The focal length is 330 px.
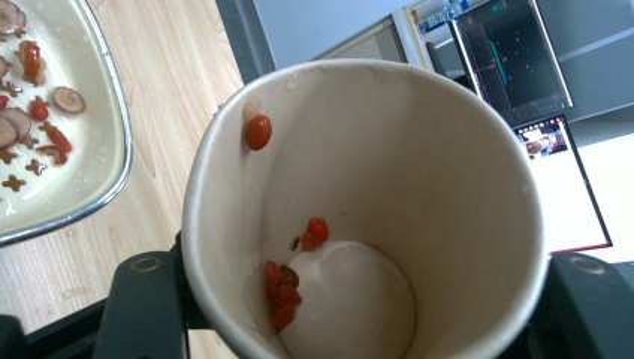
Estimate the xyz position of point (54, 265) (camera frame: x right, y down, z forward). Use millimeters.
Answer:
(-184, 61, 226)

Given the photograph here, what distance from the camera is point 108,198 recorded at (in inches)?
5.68

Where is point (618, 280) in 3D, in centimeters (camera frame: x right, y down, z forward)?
(5.6, 1.9, 6.0)

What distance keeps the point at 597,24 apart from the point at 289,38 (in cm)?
145.0

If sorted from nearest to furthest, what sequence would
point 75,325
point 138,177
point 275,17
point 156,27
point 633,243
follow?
1. point 75,325
2. point 138,177
3. point 156,27
4. point 275,17
5. point 633,243

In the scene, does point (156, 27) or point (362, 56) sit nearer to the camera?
point (156, 27)

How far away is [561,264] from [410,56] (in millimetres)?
1387

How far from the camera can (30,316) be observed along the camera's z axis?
20.9 cm

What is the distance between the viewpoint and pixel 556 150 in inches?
56.58

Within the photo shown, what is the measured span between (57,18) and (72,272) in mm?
171

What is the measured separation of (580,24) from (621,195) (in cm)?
93.2

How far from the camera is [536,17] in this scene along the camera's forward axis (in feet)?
4.70

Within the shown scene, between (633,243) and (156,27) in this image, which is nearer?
(156,27)

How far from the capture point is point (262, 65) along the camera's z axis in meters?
1.62

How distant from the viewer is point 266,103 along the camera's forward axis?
0.301 ft

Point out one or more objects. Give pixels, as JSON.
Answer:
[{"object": "paper cup", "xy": [374, 202]}]

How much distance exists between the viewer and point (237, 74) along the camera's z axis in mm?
466

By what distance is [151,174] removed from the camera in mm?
309
